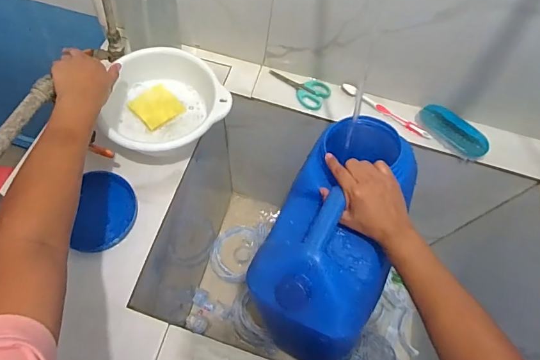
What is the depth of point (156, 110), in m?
0.669
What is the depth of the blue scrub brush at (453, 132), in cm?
68.3
